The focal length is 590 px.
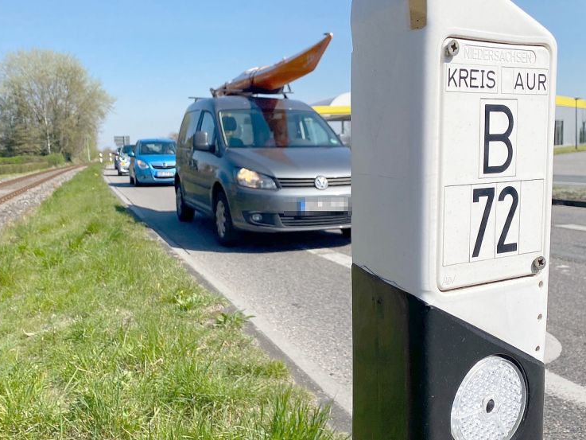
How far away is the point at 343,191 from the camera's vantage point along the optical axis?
698cm

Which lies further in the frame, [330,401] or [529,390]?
[330,401]

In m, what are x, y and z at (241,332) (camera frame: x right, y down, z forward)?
(-0.33, 0.71, 3.72)

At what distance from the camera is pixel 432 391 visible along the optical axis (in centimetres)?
118

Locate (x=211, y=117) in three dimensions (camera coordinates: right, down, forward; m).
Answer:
(-1.19, -1.48, 8.50)

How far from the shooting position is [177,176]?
10.3 metres

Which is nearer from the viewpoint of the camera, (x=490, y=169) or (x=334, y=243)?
(x=490, y=169)

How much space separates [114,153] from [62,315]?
39.2 meters

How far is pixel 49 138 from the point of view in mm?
74020

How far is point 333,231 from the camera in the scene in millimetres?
8814

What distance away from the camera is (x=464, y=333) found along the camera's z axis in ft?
3.94

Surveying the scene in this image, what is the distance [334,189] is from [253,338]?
361cm

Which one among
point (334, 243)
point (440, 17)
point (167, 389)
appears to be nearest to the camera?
point (440, 17)

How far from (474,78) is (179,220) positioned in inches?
378

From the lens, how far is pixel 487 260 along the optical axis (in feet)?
4.06

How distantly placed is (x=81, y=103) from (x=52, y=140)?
6.84 metres

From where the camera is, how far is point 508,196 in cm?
125

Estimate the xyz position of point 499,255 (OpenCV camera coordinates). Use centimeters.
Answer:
(44, 7, 126)

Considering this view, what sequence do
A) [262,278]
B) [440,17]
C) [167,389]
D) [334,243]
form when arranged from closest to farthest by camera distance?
[440,17] < [167,389] < [262,278] < [334,243]

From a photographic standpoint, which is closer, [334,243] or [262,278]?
[262,278]

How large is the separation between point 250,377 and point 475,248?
74.3 inches

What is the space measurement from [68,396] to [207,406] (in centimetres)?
64

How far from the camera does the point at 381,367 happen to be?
128cm
